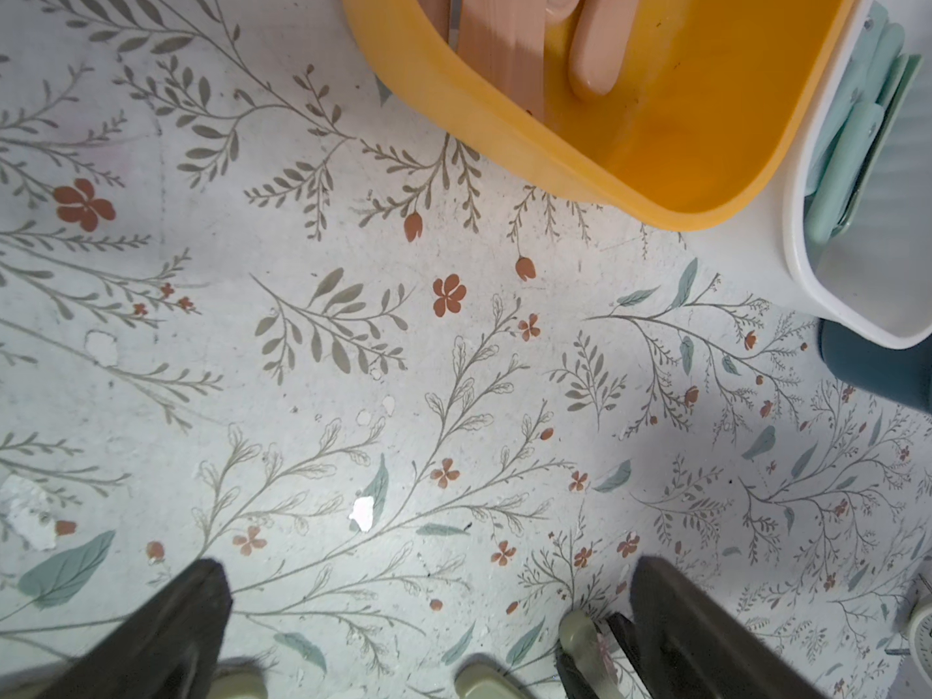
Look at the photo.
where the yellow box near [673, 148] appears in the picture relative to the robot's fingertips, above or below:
Above
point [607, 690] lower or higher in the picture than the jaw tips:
Lower
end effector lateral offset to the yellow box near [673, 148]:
Right: 9.3cm
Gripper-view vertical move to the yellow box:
Up
